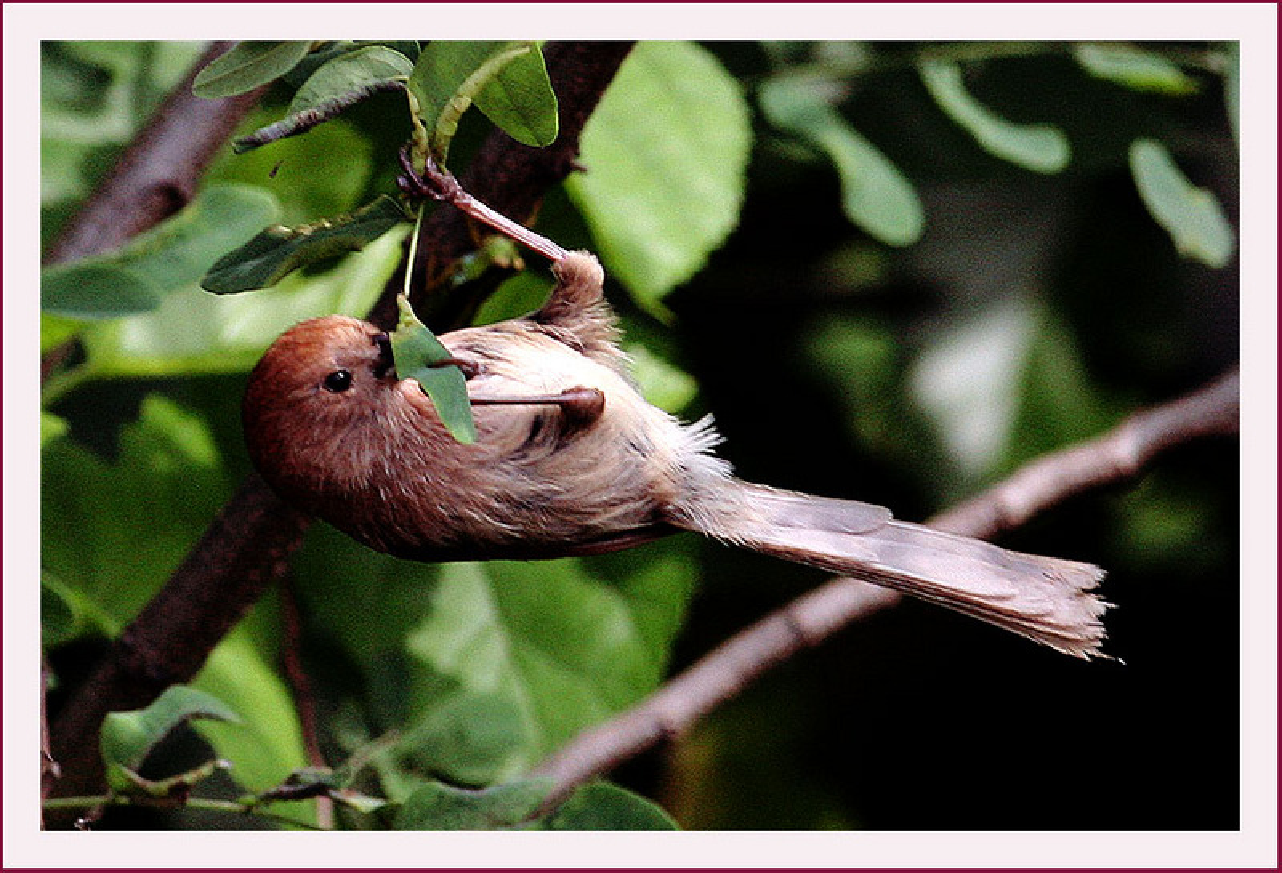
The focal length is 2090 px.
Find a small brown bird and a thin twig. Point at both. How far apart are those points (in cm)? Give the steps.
Small brown bird: pixel (590, 465), depth ~ 26.7 cm
Thin twig: pixel (867, 596), depth ~ 34.3 cm
Gap across the image ~ 4.9 cm
Depth gap = 34.3 - 26.7 = 7.6 cm
Total distance = sqrt(gap across the image**2 + depth gap**2) = sqrt(4.9**2 + 7.6**2) = 9.0 cm
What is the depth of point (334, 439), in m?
0.262
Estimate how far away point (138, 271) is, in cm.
28.9
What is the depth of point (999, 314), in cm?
48.5
